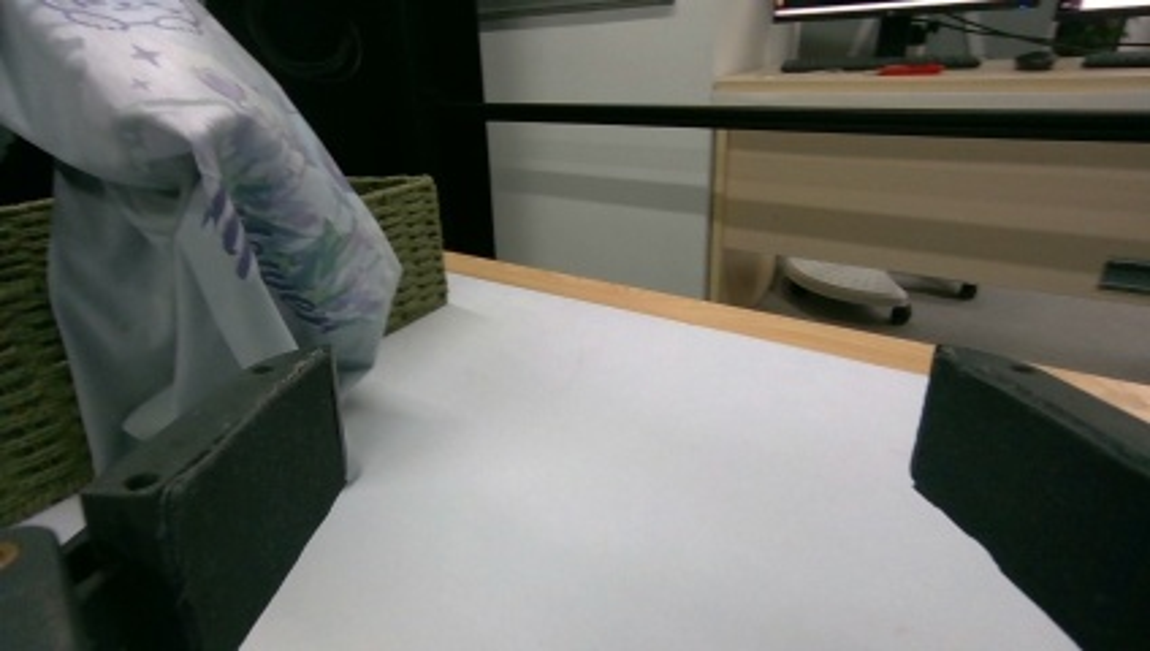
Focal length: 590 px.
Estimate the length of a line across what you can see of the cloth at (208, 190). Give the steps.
Actual size ≈ 14.8 cm
Endpoints: (51, 234), (328, 158)
Size in pixels = √((328 - 51)² + (234 - 158)²) = 287 px
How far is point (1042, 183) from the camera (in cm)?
116.5
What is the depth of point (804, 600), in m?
0.245
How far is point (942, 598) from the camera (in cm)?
24.3
